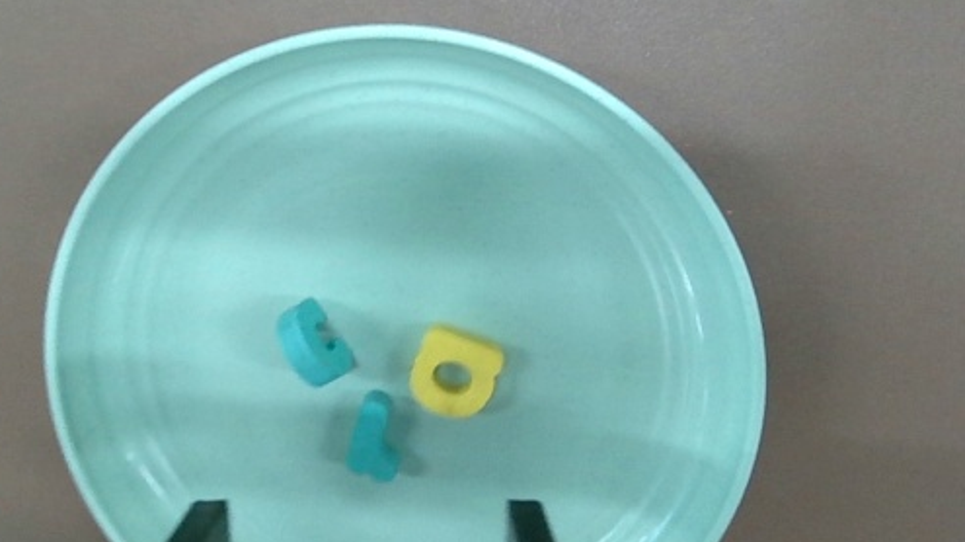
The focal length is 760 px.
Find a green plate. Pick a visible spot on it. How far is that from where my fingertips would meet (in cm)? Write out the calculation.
Where the fingertips would meet: at (366, 536), depth ≈ 16.4 cm
Green plate: at (603, 162), depth ≈ 19.7 cm
Ahead = object depth - fingertip depth = 19.7 - 16.4 = 3.3 cm
Right of the fingertips ≈ 6.0 cm
Down from the fingertips ≈ -8.5 cm
Total distance = √(ahead² + right² + down²) = √(3.3² + 6.0² + (-8.5)²) = 10.9 cm
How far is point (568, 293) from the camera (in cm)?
21.5
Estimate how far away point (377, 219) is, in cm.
21.5
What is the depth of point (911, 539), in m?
0.23
